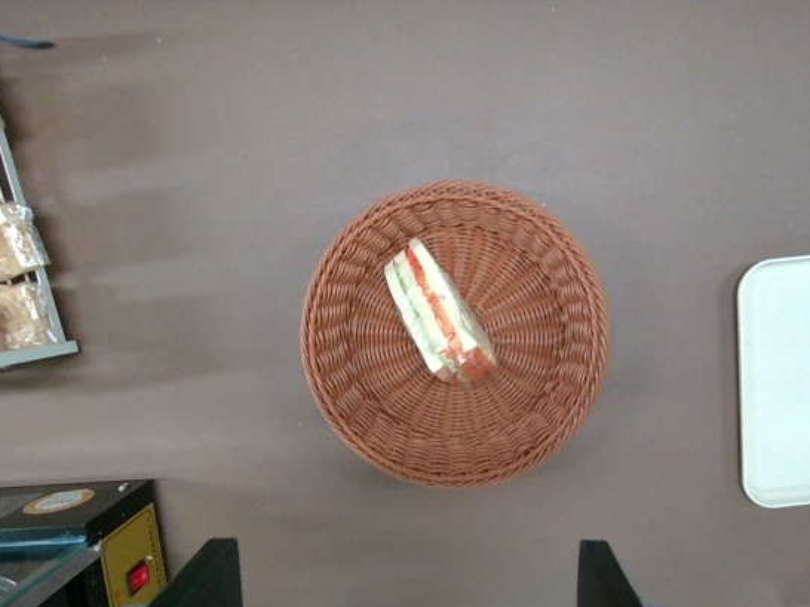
which way to nudge the arm for the basket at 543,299, left or right
Return JSON. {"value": "right"}
Tell me how much farther the gripper must advance to line up with the basket. Use centimetres. Return JSON. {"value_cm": 42.9}
How far forward, along the gripper's axis, is the sandwich from the tips of the jaws (centimetres)? Return JSON. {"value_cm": 33.8}
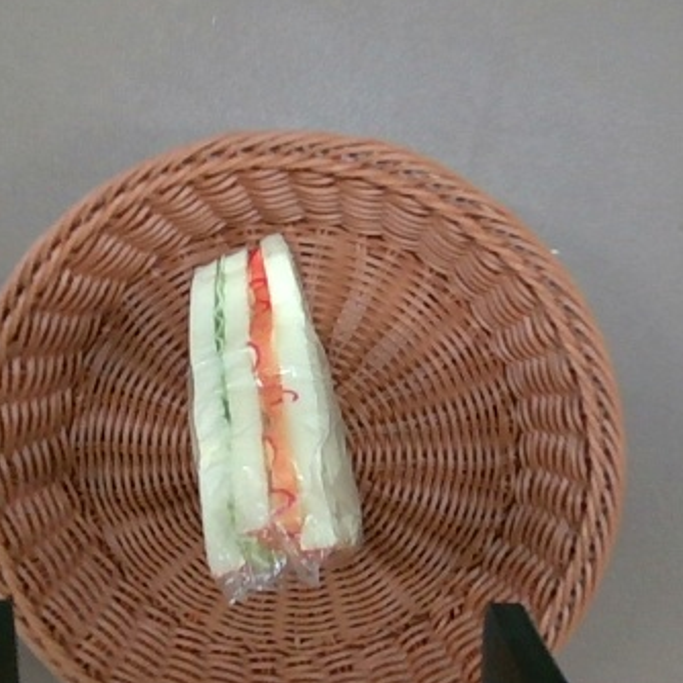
which way to nudge the arm for the basket at 473,475, left or right
Return JSON. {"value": "right"}
Tell me how much farther the gripper must advance to line up with the basket at 473,475. Use centimetres. Return JSON. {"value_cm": 21.9}
How far forward, along the gripper's axis, is the sandwich at 264,422 from the tips of the jaws (centimetres)? Return JSON. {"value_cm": 13.4}
